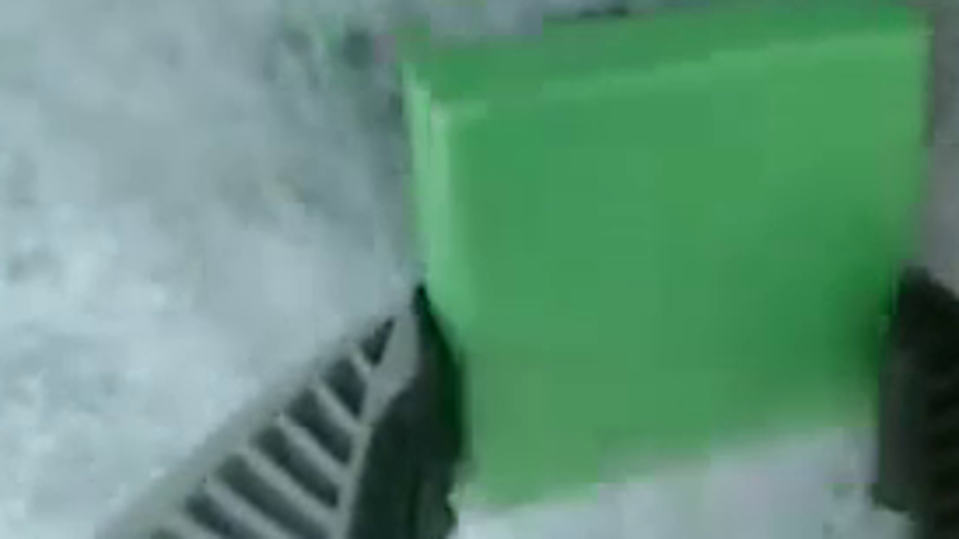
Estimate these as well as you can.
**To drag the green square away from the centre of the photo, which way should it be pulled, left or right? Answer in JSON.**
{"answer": "right"}

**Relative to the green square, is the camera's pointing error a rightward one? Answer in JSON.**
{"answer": "no"}

